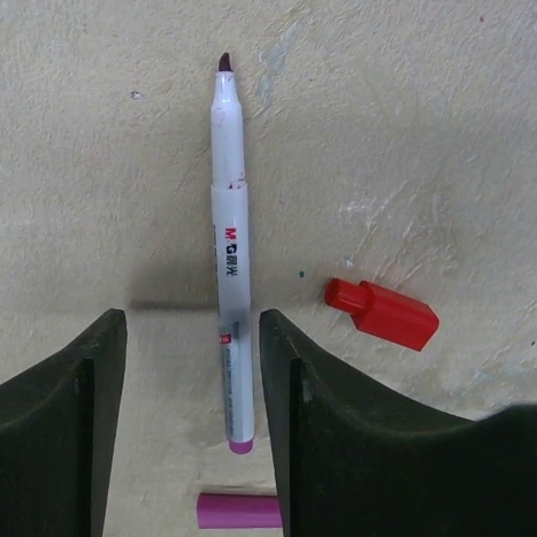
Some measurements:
**Question:** In photo terms, if a rope tied to the stubby red plastic cap located at column 382, row 313 is pulled rightwards, does the stubby red plastic cap located at column 382, row 313 move toward the centre or away from the centre? Return JSON.
**Answer:** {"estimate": "away from the centre"}

**Question:** To swap the magenta plastic cap located at column 238, row 511 and the stubby red plastic cap located at column 382, row 313, which way should someone at the camera slide the magenta plastic cap located at column 238, row 511, right or left? Return JSON.
**Answer:** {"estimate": "right"}

**Question:** If a horizontal line swept down the image from its top edge, which would it touch first, the stubby red plastic cap located at column 382, row 313 or the magenta plastic cap located at column 238, row 511? Return JSON.
**Answer:** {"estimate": "the stubby red plastic cap"}

